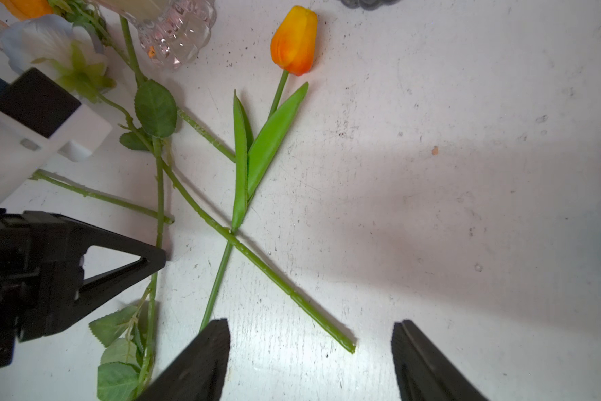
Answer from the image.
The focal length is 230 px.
Please say distance from gripper finger tip until the orange tulip at (293, 41). Answer in centimeters.
Answer: 18.4 centimetres
Please say distance from gripper finger tip until the long stem at (87, 193). Answer in centimeters.
Answer: 31.2 centimetres
